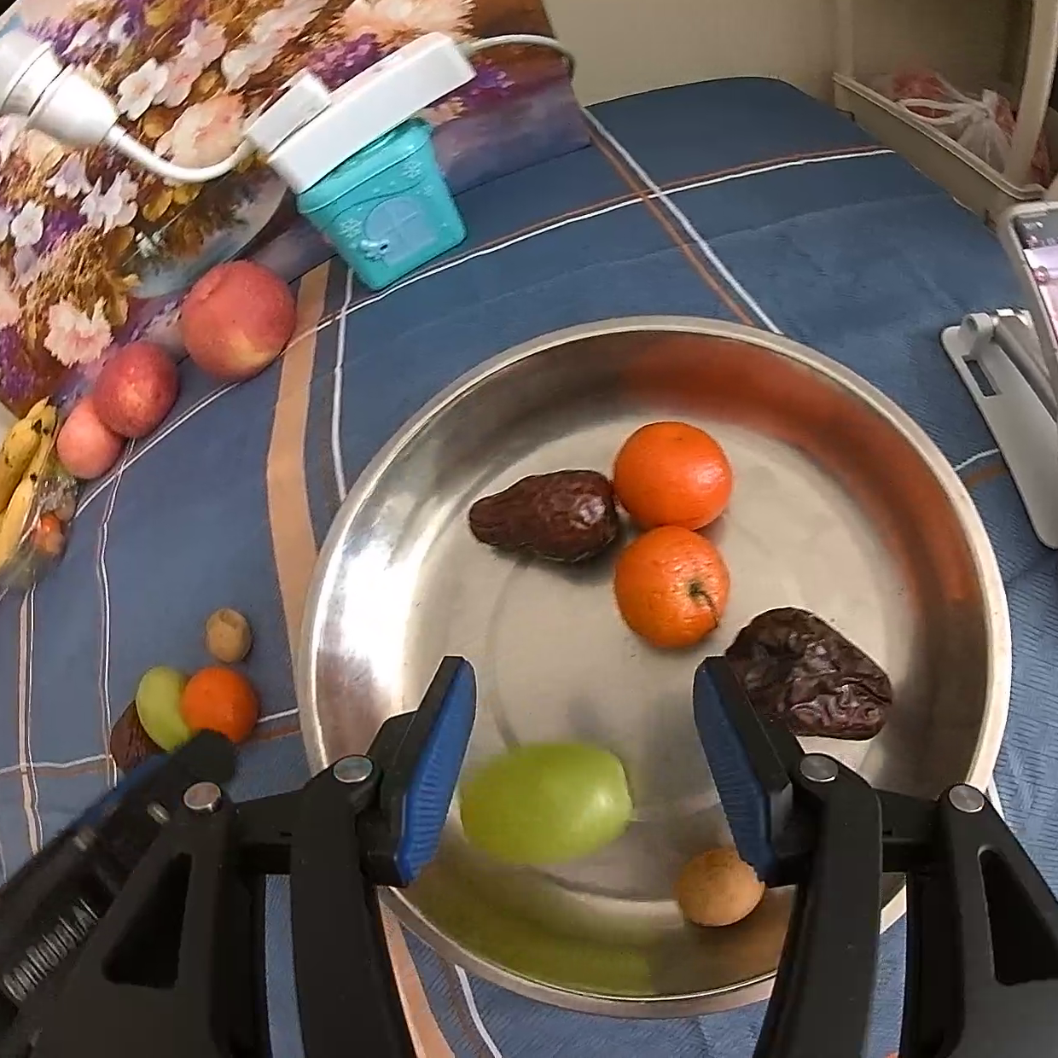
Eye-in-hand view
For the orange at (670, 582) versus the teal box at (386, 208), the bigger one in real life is the teal box.
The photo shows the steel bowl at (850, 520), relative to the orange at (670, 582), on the right.
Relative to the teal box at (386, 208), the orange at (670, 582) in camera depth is closer.
